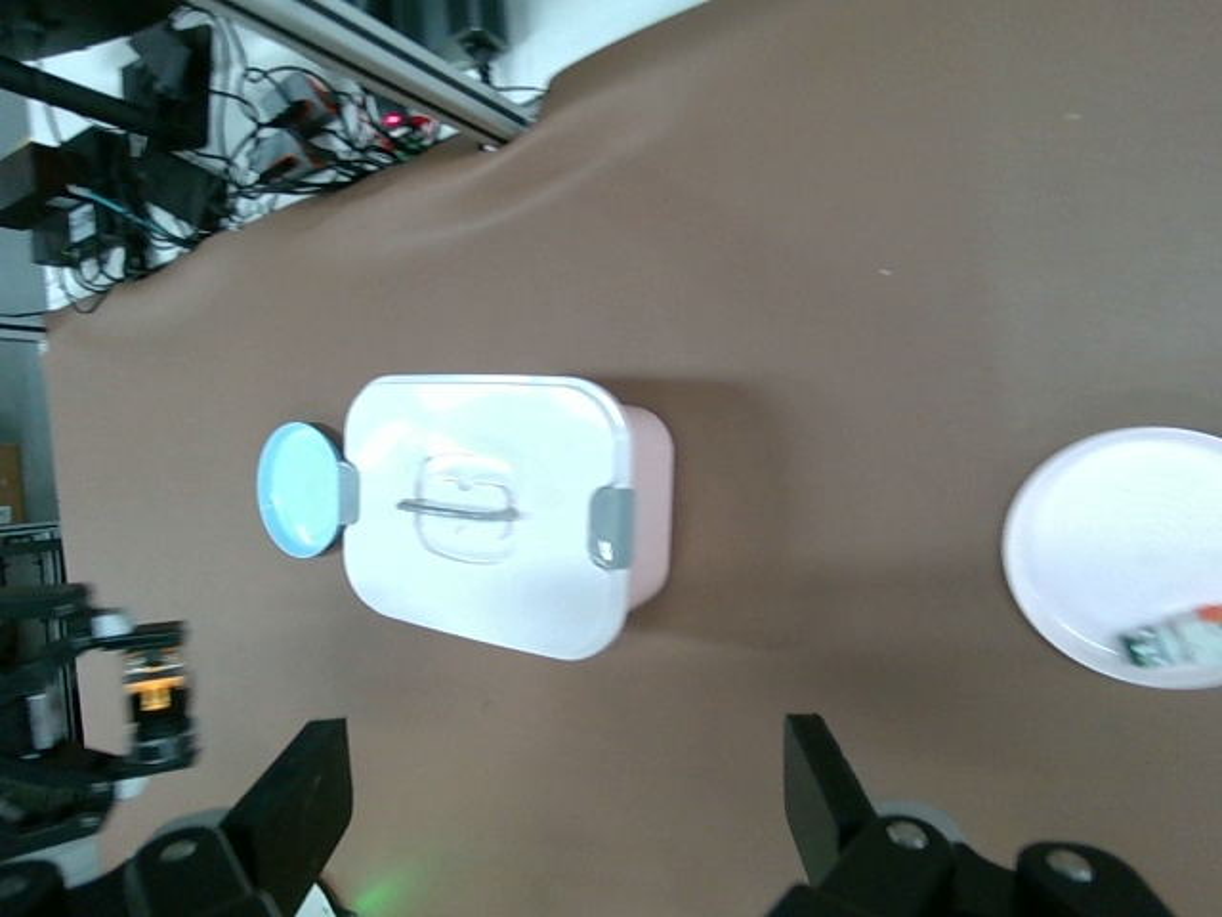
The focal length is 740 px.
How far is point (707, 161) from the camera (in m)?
0.699
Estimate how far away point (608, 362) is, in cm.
76.5
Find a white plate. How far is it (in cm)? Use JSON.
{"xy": [1114, 526], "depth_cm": 54.2}
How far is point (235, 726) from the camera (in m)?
1.140
